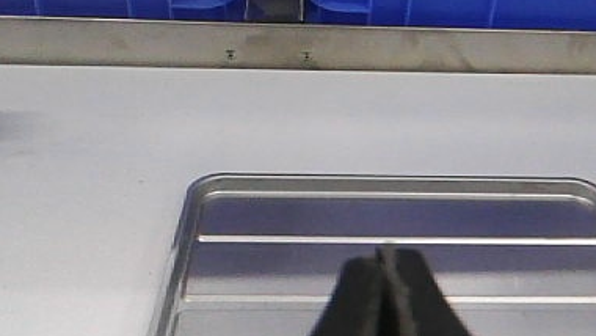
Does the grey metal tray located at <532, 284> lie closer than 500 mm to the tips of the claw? Yes.
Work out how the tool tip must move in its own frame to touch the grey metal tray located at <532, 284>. 75 mm right / 147 mm down / 228 mm forward.
